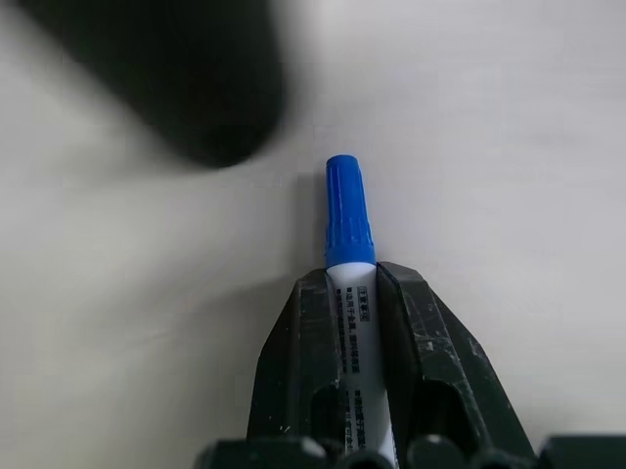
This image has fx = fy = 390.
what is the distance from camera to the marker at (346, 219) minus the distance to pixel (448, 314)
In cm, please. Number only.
2.5
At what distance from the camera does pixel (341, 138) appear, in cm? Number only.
12.7
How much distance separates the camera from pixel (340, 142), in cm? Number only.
12.7
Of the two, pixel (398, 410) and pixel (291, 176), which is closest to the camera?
pixel (398, 410)
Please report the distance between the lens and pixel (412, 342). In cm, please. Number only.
6.6
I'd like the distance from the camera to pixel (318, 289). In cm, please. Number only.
8.6
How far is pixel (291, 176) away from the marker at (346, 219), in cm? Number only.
3.4
